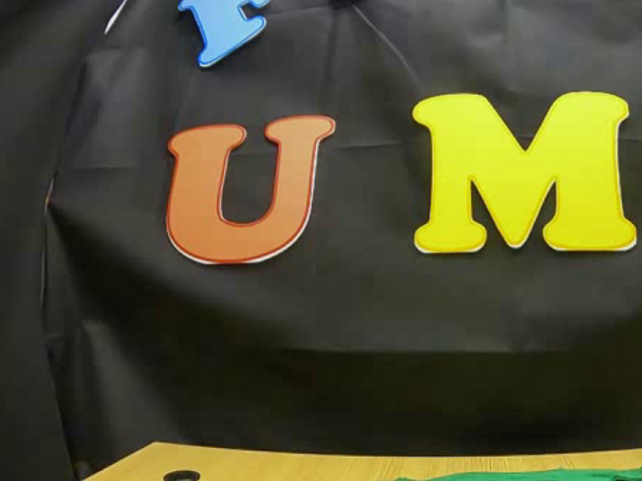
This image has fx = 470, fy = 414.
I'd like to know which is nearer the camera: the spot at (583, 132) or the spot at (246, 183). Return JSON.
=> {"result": "spot at (583, 132)"}
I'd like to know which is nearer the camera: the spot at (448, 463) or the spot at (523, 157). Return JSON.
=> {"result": "spot at (448, 463)"}
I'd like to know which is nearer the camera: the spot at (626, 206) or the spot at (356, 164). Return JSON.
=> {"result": "spot at (626, 206)"}
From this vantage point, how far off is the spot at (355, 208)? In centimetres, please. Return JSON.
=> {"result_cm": 80.0}
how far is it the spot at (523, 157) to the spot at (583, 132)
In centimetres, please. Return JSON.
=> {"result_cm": 12.6}
